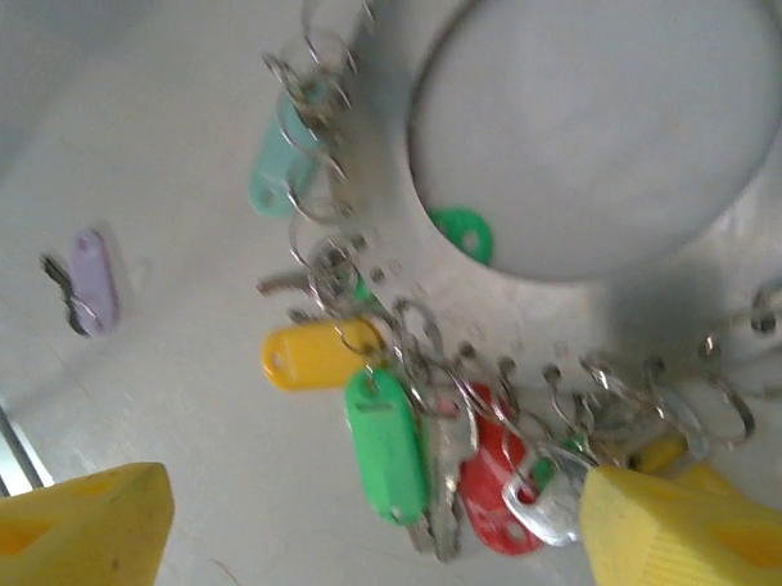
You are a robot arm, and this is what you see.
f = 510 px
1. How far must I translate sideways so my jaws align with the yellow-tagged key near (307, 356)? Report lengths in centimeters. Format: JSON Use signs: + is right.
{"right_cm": -2.2}
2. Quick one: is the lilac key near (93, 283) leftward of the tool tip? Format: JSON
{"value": true}
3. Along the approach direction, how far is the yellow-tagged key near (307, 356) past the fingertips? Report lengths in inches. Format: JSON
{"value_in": 2.9}
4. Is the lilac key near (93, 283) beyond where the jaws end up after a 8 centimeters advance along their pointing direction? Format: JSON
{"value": true}
